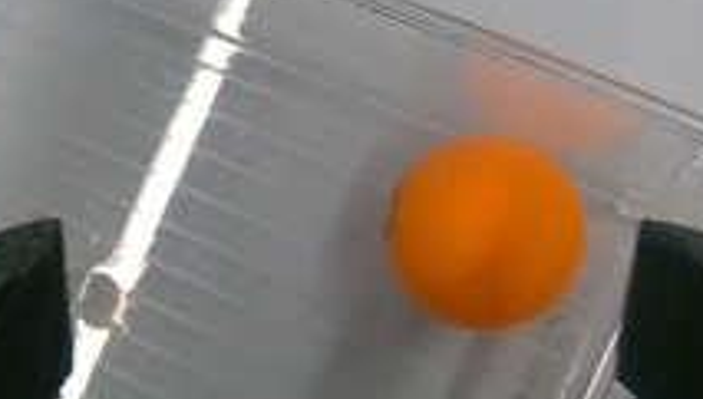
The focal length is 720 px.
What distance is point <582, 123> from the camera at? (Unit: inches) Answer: 7.1
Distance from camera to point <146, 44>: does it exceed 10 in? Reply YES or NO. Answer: NO
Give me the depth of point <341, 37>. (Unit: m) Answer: 0.185
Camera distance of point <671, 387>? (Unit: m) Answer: 0.090
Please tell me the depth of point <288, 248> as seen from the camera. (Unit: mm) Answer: 184
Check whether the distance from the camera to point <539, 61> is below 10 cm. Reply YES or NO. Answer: NO
